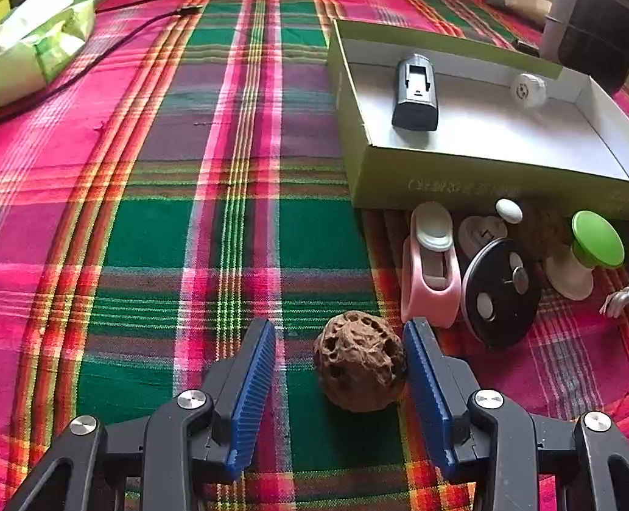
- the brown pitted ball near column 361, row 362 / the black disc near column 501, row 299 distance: 0.062 meters
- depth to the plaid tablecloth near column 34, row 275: 0.132 meters
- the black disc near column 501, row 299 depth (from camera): 0.128 meters
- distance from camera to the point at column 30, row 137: 0.178 meters
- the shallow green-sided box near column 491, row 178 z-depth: 0.149 meters
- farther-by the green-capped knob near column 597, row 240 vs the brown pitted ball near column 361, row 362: 0.030 meters
